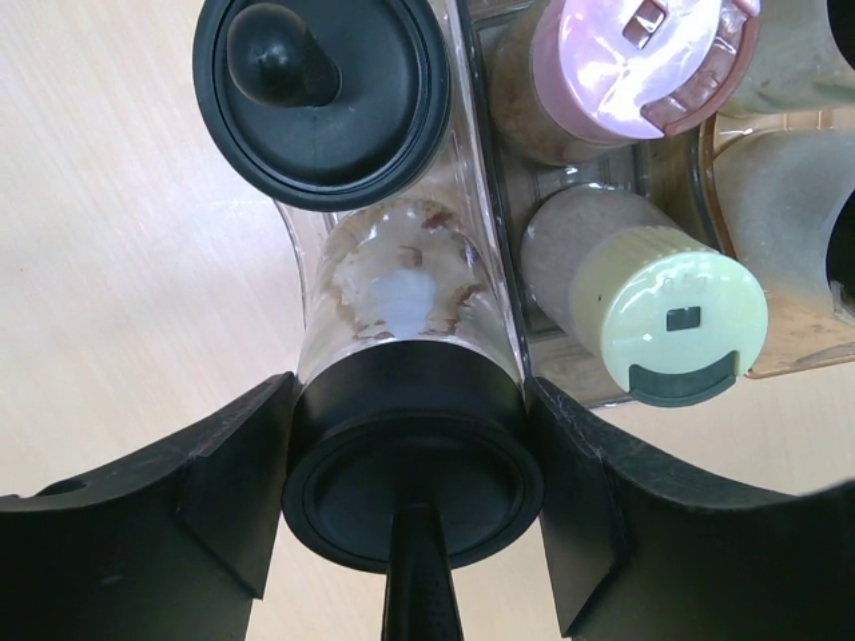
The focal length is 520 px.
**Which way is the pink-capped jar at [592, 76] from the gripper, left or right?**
Easy: right.

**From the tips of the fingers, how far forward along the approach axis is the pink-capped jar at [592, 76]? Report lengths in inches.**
The pink-capped jar at [592, 76]: 1.6 in.

